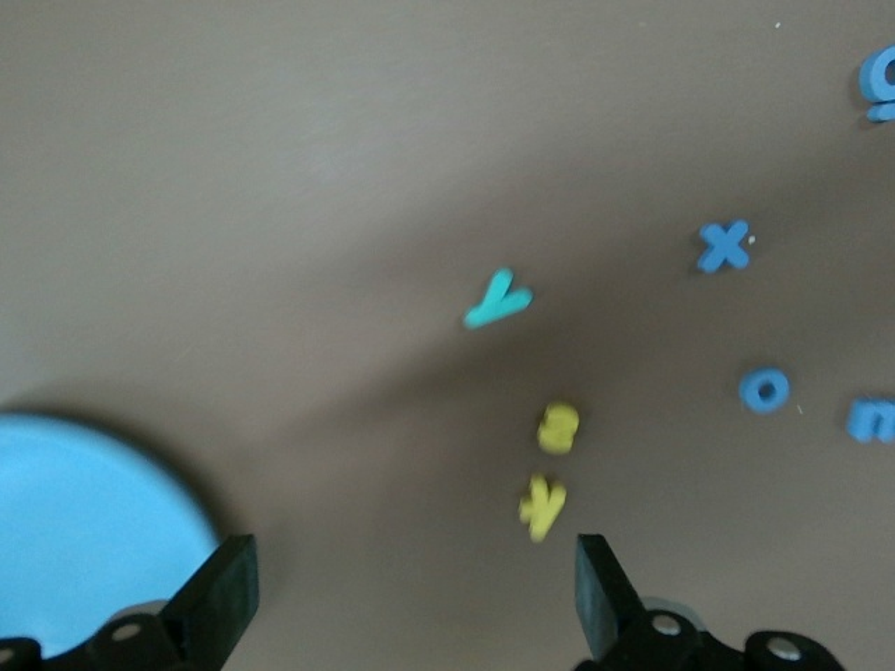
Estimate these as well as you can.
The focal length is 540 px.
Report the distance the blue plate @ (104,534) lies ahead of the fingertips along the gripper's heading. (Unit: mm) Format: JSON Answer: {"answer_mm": 140}
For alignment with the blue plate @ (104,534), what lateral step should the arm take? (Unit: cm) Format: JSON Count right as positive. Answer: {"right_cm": -19.0}
